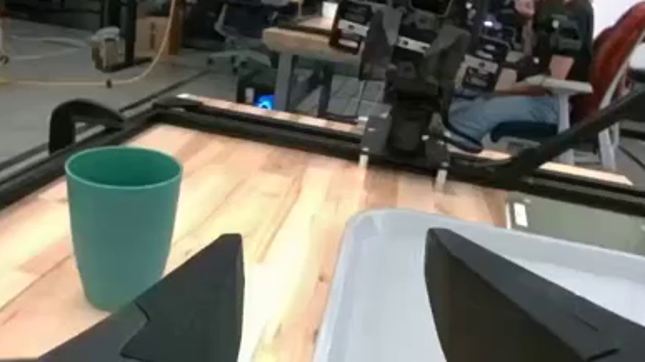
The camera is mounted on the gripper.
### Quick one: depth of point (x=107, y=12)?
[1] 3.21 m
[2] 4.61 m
[2]

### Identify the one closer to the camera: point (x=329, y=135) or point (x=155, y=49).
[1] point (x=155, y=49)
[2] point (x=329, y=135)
[2]

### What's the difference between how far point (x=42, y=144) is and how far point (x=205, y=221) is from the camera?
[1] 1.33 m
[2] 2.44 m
[2]

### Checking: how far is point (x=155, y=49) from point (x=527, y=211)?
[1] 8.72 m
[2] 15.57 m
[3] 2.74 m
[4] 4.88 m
[4]

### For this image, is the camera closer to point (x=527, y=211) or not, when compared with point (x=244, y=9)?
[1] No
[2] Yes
[2]

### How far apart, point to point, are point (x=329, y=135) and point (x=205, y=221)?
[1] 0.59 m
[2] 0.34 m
[2]

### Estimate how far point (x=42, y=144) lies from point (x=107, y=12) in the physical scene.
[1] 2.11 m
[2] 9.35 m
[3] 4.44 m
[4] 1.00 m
[1]

